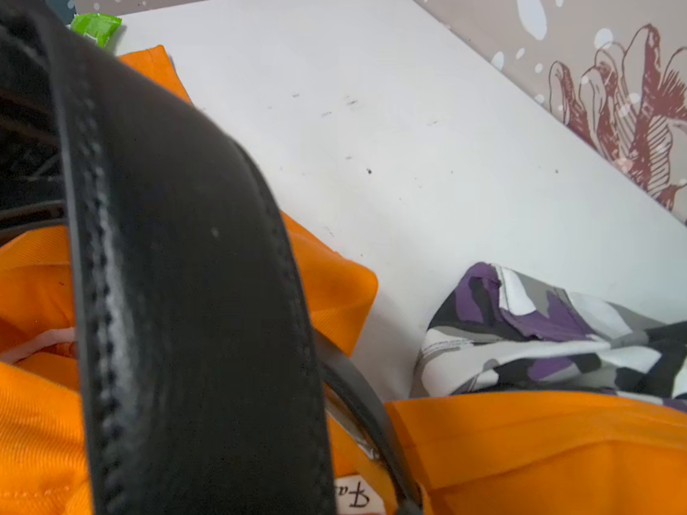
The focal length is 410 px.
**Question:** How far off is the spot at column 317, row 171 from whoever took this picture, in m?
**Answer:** I'd say 0.40m.

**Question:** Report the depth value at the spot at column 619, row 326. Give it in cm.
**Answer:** It's about 36cm away.

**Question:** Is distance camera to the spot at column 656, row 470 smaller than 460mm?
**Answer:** Yep

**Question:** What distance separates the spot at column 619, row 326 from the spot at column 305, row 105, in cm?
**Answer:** I'd say 33cm.

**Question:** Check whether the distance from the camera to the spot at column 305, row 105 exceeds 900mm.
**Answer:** Nope

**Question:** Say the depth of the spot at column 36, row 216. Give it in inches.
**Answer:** Roughly 3in from the viewpoint.

